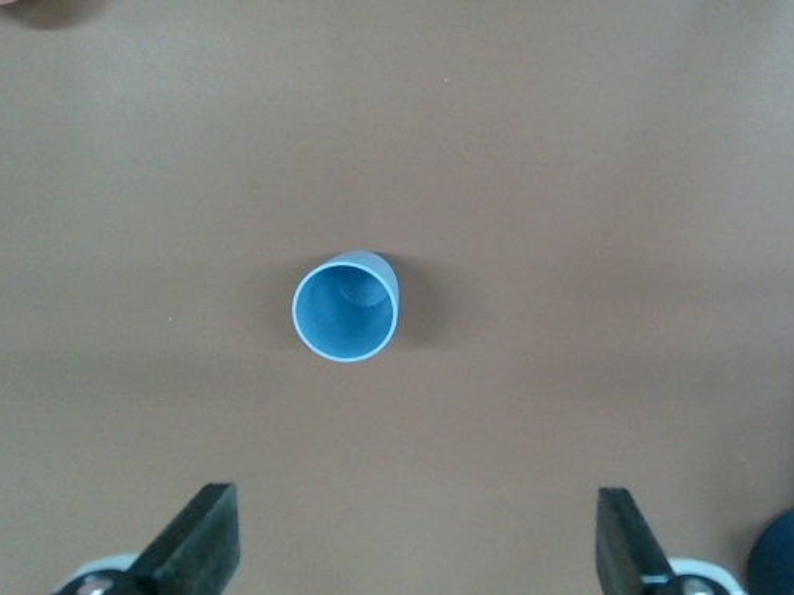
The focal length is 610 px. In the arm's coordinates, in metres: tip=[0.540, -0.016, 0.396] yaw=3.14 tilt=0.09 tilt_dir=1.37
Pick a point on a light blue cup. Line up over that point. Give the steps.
Light blue cup: at (344, 305)
Spot straight below the gripper: (454, 257)
Gap right in the image ≈ -0.099 m
Gap up in the image ≈ -0.041 m
Image right, in the arm's axes = (cos(yaw), sin(yaw)) = (cos(3.14), sin(3.14)) = (-1.000, 0.002)
Image up, in the arm's axes = (-sin(yaw), cos(yaw)) = (-0.002, -1.000)
Move = gap right × image right + gap up × image up = -0.099 × (-1.000, 0.002) + (-0.041) × (-0.002, -1.000) = (0.099, 0.041) m
Target = tip + move = (0.540, -0.016) + (0.099, 0.041) = (0.639, 0.025) m
Distance to move = √(0.099² + 0.041²) = 0.107 m
Lined up before moving (within 0.02 m)? 0.107 ≥ 0.02, so no
